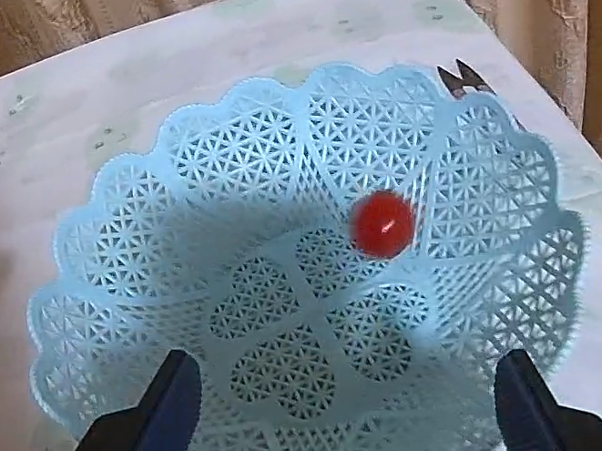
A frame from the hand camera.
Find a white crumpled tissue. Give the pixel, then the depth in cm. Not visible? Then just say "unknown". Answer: unknown
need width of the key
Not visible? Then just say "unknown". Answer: unknown
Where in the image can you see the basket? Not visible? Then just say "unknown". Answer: (x=131, y=206)
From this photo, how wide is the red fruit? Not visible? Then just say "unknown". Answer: 3.0 cm
